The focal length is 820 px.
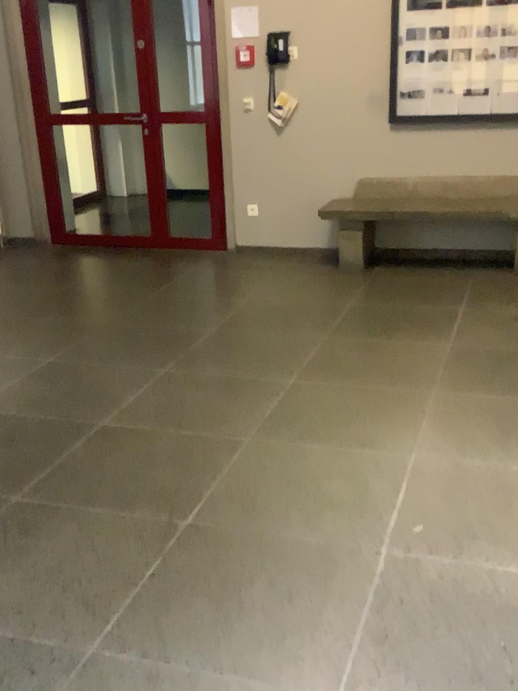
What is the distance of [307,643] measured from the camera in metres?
2.20

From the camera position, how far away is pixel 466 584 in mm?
2429

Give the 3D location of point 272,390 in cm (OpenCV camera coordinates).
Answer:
(6, 21, 390)

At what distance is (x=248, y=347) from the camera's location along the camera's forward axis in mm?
4471

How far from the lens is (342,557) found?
2.59 m

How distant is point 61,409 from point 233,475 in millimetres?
1051

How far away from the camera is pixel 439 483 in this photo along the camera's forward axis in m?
3.01

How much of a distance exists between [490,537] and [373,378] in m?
1.42

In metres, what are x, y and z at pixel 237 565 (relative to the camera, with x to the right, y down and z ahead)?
(-0.07, 0.70, 2.58)

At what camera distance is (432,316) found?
4.87 metres

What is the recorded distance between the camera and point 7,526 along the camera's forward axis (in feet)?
9.33

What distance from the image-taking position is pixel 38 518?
9.48ft

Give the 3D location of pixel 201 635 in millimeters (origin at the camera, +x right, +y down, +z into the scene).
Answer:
(-158, 808, 2260)

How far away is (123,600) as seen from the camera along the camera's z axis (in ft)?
7.95

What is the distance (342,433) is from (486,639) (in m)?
1.34
